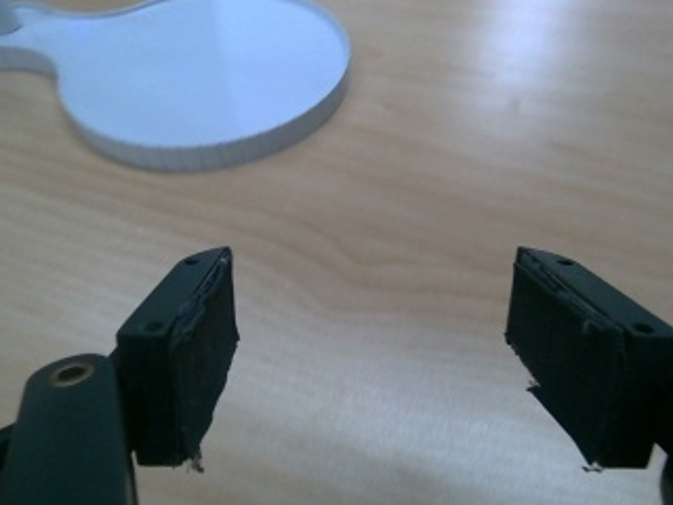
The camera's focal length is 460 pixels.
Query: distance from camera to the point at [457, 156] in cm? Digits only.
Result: 23.5
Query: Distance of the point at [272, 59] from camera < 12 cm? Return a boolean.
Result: false
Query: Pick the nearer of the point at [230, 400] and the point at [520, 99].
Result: point at [230, 400]
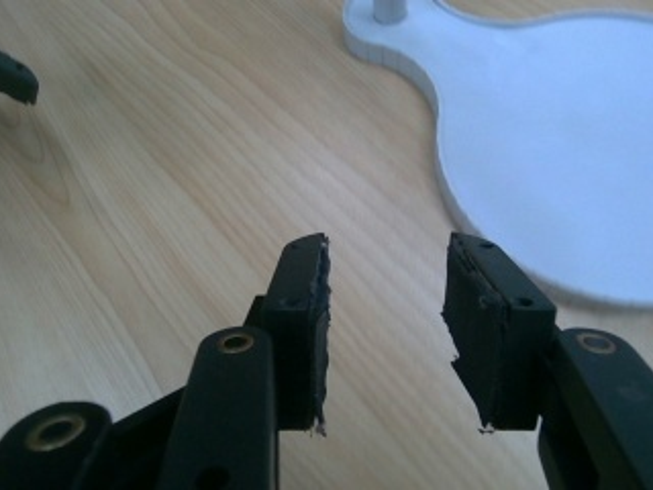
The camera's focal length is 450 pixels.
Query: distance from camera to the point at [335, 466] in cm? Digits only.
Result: 18.6
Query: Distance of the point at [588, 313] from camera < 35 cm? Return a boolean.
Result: true
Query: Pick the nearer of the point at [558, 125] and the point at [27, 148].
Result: point at [558, 125]
